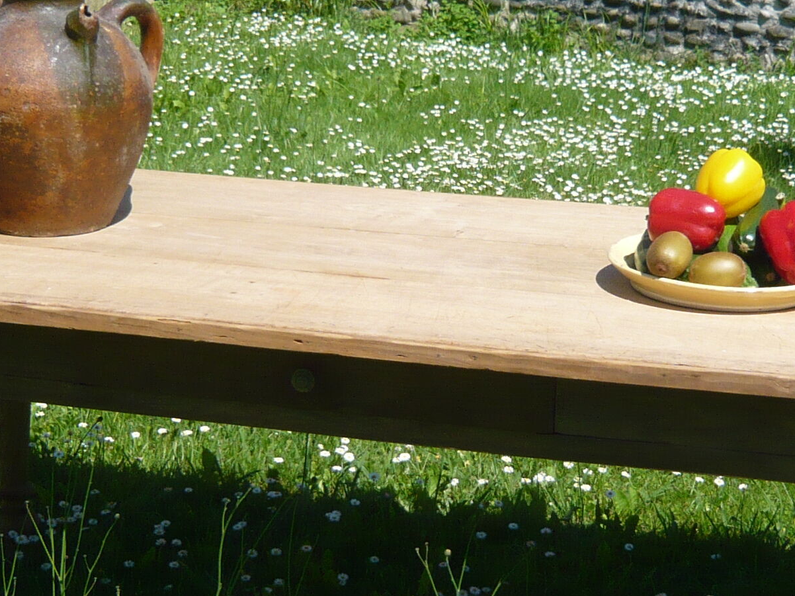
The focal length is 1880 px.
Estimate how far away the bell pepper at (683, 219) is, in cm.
256.3
